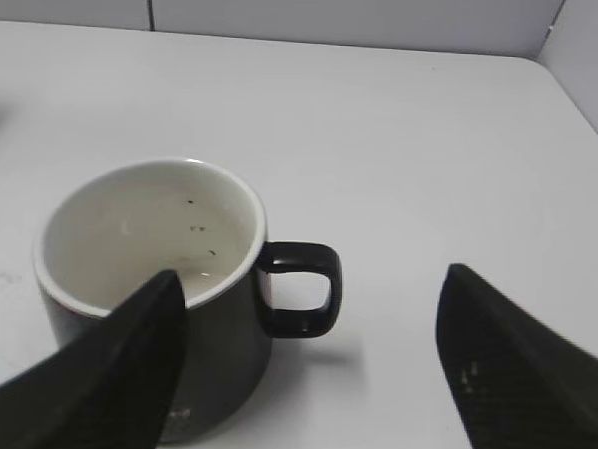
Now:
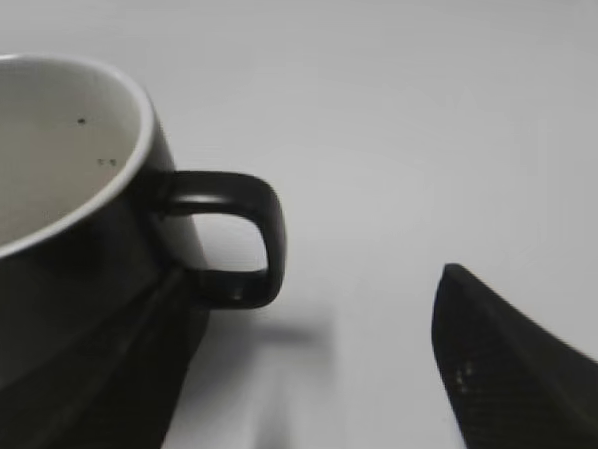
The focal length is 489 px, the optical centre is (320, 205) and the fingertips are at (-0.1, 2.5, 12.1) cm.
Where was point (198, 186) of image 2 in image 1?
[286, 252]
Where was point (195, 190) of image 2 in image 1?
[285, 255]
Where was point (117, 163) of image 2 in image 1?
[205, 230]
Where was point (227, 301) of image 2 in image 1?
[295, 332]
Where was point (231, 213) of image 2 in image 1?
[309, 271]
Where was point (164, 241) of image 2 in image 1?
[261, 291]
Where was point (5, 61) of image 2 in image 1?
[145, 163]
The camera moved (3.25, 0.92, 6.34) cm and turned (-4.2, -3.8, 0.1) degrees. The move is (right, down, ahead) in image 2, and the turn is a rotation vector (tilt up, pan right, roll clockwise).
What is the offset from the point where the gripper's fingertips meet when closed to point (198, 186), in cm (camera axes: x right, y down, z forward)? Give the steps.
Same point in image 1: (286, 252)
Lens distortion: small
Corrected for the turn = (286, 252) rotated by (4.2, 3.8, -0.1) degrees = (319, 216)
Parallax in x = 319 - 198 = 121 px
Pixels from centre = 319 - 320 = -1 px
Depth = (focal length * move right - pixels from centre * move ahead) / parallax = (489 * 3.25 - (-1) * 6.34) / 121 = (1589.25 - (-6.34)) / 121 = 1595.59 / 121 = 13.2 cm
Right of the camera = (x - centre x) * depth / focal length = (198 - 320) * 13.2 / 489 = -3.3 cm
Down from the camera = (y - centre y) * depth / focal length = (186 - 205) * 13.2 / 489 = -0.5 cm
Offset = (right, down, depth) - fingertips = (-3.3, -0.5, 13.2) - (-0.1, 2.5, 12.1) = (-3.2, -3.0, 1.1) cm
Is that point where the fingertips would close? no
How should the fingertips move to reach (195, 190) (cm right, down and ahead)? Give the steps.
Same point in image 1: (285, 255)
Lens distortion: small
Corrected for the turn = (285, 255) rotated by (4.2, 3.8, -0.1) degrees = (318, 219)
Parallax in x = 318 - 195 = 123 px
Pixels from centre = 318 - 320 = -2 px
Depth = (focal length * move right - pixels from centre * move ahead) / parallax = (489 * 3.25 - (-2) * 6.34) / 123 = (1589.25 - (-12.68)) / 123 = 1601.93 / 123 = 13.0 cm
Right of the camera = (x - centre x) * depth / focal length = (195 - 320) * 13.0 / 489 = -3.3 cm
Down from the camera = (y - centre y) * depth / focal length = (190 - 205) * 13.0 / 489 = -0.4 cm
Offset = (right, down, depth) - fingertips = (-3.3, -0.4, 13.0) - (-0.1, 2.5, 12.1) = (-3.2, -2.9, 0.9) cm
Is that point where the fingertips would close? no
